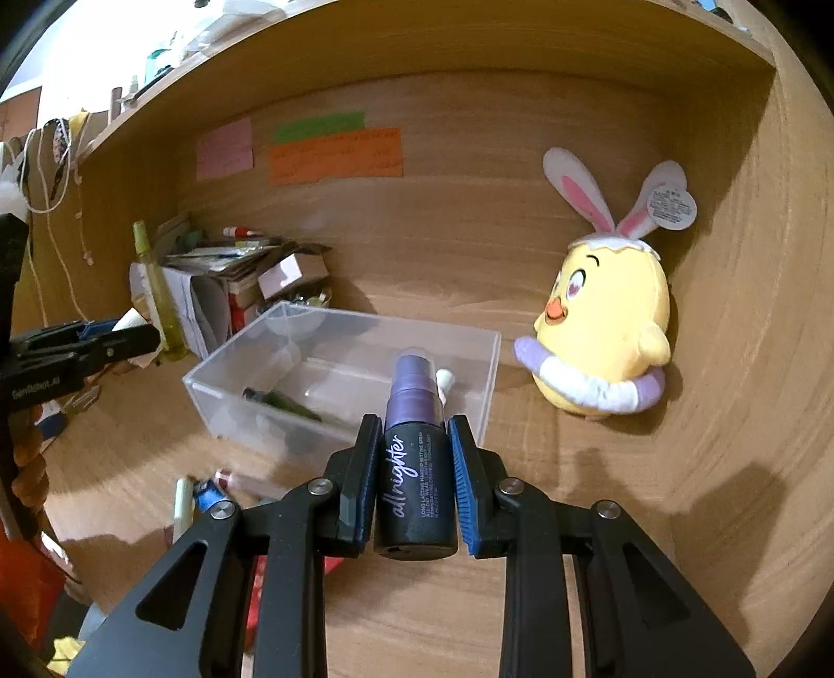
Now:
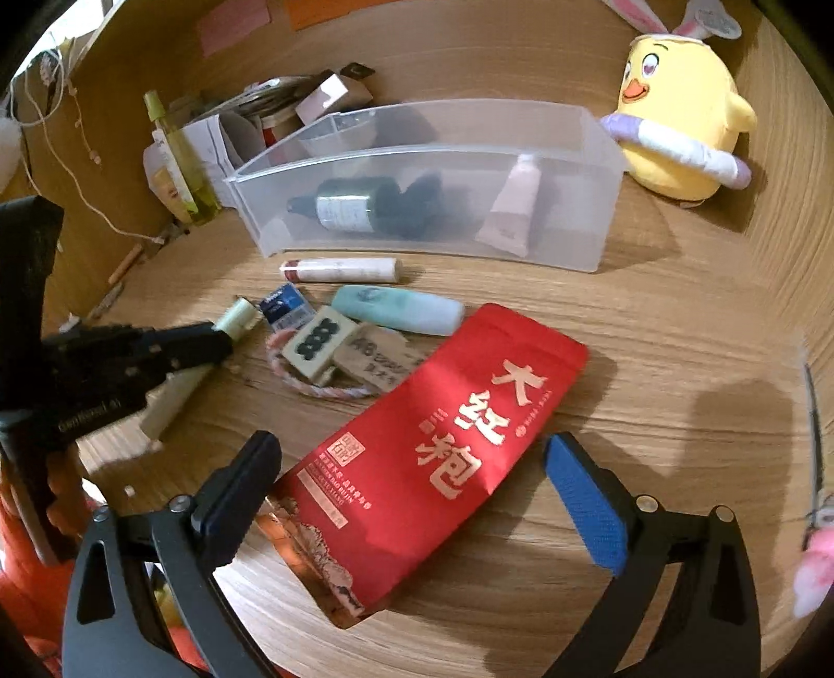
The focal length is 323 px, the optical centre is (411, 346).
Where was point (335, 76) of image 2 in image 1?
[294, 256]
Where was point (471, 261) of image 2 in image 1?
hidden
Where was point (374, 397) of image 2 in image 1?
hidden
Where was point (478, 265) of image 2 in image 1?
hidden
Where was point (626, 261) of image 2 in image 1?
hidden
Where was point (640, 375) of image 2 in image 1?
[457, 606]
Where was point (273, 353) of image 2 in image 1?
hidden
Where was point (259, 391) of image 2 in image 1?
hidden
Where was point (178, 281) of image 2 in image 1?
[145, 422]
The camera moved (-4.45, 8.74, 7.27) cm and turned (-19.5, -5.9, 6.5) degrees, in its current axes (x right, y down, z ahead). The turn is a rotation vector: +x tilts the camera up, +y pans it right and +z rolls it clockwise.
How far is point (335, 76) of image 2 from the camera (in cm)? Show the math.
In image 1: (294, 256)
Lens distortion: too large to triangulate
Depth ≈ 26.4 cm
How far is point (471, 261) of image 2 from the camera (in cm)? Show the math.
In image 1: hidden, so can't triangulate
Depth ≈ 19.3 cm
